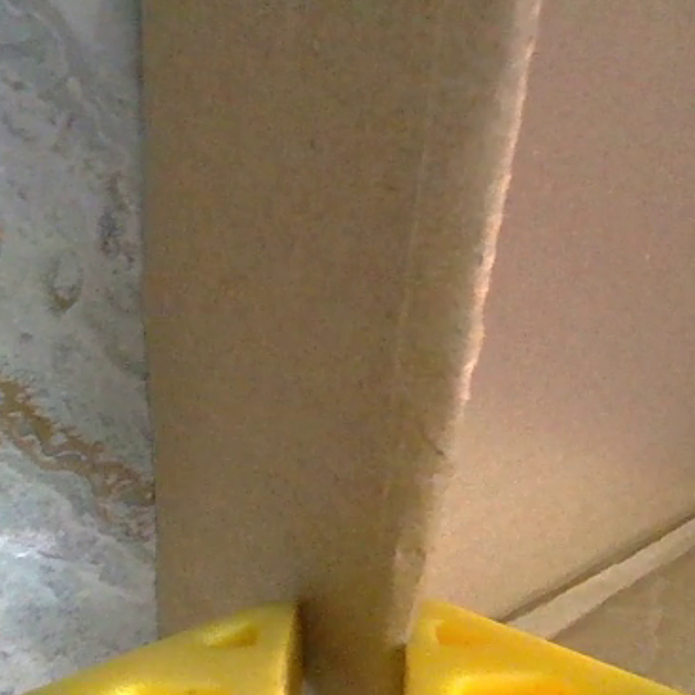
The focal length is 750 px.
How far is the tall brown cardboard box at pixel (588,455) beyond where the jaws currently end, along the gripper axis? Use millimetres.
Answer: about 83 millimetres
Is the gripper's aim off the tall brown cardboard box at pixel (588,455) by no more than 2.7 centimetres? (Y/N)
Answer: N
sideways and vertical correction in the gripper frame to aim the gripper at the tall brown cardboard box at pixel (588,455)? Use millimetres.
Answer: right 60 millimetres / down 26 millimetres
